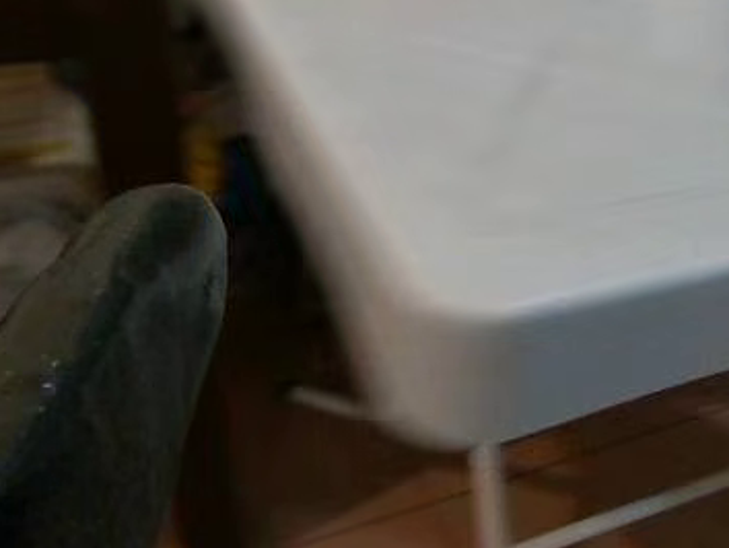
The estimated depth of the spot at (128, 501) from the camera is 0.08 m.
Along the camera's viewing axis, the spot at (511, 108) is 0.30 m out.
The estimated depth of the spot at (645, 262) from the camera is 0.22 m.
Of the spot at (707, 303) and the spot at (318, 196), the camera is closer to the spot at (707, 303).
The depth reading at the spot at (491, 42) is 0.35 m.
